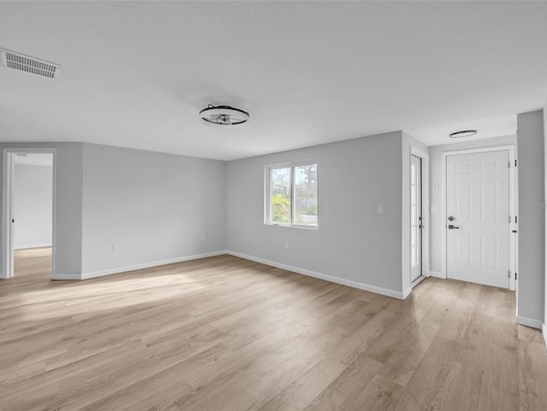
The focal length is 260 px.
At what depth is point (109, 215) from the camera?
4.68 m

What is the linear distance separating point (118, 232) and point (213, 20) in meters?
4.48

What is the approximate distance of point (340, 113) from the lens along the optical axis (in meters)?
2.95

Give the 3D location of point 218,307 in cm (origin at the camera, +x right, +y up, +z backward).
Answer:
(-70, -128, -331)

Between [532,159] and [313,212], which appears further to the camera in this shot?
[313,212]

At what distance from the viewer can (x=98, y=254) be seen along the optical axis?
179 inches

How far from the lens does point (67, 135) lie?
12.8 ft

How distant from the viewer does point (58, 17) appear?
1369 mm

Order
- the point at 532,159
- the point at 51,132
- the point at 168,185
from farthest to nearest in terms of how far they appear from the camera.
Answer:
1. the point at 168,185
2. the point at 51,132
3. the point at 532,159

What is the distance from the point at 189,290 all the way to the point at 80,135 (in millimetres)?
2870

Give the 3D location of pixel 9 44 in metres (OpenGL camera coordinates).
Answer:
(-1.65, 1.00, -1.60)

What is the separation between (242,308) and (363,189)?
245 centimetres

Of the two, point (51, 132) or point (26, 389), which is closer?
point (26, 389)

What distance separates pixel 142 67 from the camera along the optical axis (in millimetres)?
1894

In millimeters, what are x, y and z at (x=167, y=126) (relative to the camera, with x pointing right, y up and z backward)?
(-1414, 1040, -3458)

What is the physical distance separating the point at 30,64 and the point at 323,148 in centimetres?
376

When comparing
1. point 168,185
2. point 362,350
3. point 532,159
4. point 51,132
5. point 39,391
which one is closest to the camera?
point 39,391

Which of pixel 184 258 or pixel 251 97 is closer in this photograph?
pixel 251 97

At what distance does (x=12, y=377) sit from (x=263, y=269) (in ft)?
12.0

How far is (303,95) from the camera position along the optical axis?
8.10 feet

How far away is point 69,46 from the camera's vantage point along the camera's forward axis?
1631mm

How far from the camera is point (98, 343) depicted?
7.94ft

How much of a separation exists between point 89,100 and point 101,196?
253 centimetres
